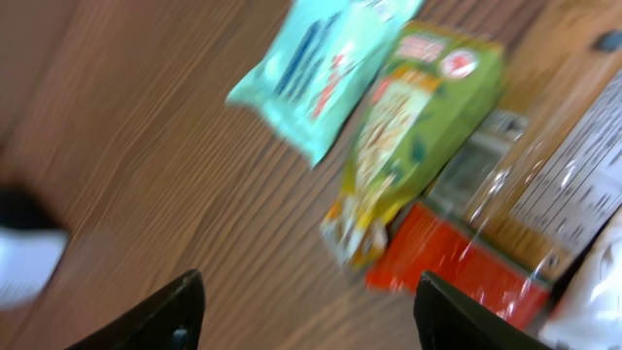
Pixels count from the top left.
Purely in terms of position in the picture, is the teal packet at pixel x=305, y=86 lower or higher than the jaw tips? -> In the picture, the teal packet at pixel x=305, y=86 appears higher than the jaw tips.
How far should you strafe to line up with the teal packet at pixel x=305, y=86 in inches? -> For the teal packet at pixel x=305, y=86: 0.1 inches to the left.
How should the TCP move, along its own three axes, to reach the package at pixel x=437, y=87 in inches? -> About 2.4 inches to the right, 1.8 inches up and 3.3 inches forward.
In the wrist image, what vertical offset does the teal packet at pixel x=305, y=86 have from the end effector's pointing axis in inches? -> Roughly 1.5 inches up.
